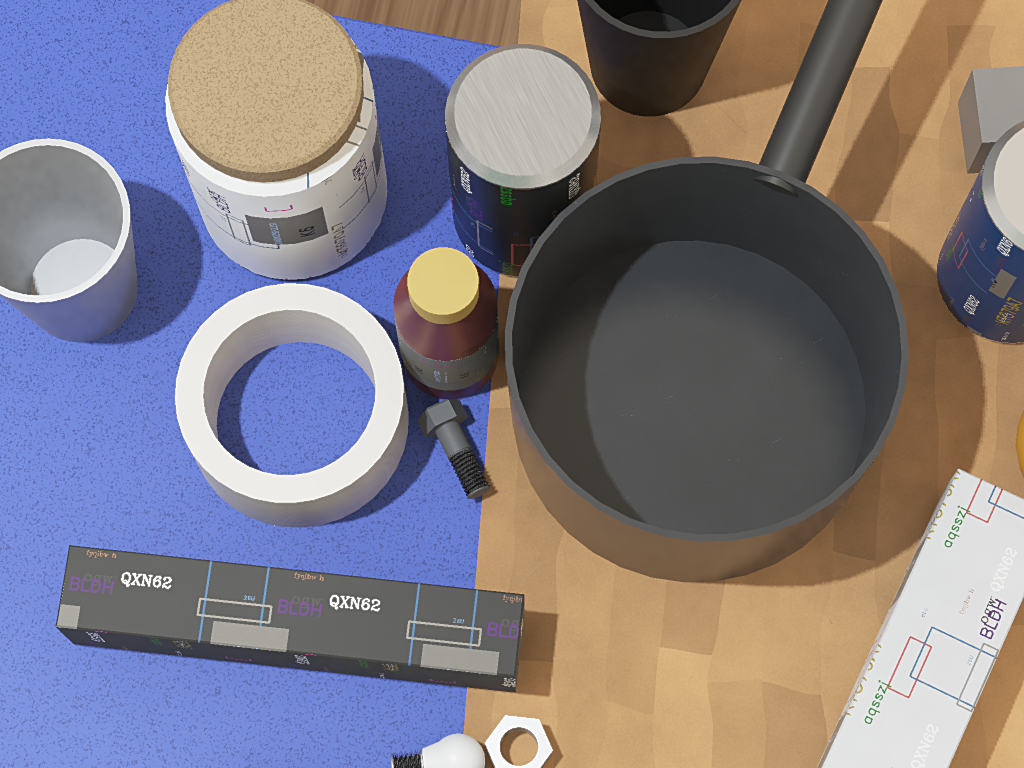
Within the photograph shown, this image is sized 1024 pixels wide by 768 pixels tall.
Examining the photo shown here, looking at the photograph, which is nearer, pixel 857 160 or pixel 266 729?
pixel 266 729

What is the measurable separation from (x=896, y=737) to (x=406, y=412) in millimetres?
260

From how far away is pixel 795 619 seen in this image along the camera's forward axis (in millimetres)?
1054

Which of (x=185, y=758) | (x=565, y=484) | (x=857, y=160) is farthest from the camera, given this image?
(x=857, y=160)

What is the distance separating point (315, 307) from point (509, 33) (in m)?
0.857

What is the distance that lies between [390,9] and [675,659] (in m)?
0.939

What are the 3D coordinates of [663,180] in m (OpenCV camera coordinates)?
(0.066, -0.089, 1.029)

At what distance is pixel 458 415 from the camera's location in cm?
106.4

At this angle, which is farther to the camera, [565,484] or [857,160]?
[857,160]

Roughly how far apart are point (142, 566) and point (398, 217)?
0.211 meters

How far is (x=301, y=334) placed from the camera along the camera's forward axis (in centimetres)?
108.2

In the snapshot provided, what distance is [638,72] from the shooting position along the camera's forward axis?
3.478 ft

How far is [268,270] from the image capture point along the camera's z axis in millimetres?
1087

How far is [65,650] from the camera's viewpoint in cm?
105.3

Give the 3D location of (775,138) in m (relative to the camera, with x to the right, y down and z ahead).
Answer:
(0.114, -0.106, 1.019)

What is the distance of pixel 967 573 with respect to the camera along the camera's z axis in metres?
1.021

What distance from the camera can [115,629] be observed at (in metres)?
1.010
